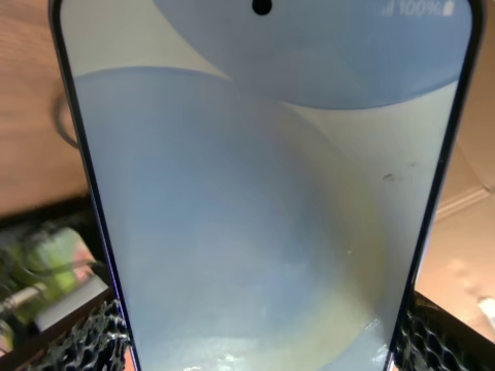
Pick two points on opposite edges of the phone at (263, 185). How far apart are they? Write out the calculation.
Actual span ≈ 7.5 cm
Opposite edges: (90, 185), (440, 185)
Apparent span = 440 − 90 = 350 px
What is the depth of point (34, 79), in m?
0.212
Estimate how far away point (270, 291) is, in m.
0.083
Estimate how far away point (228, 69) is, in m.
0.061
